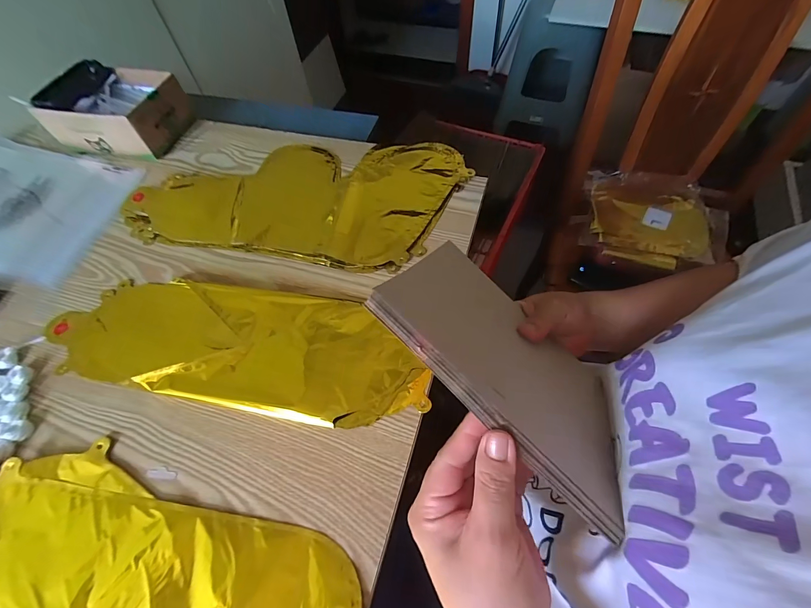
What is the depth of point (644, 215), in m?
0.74
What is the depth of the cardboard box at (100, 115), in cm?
56.6
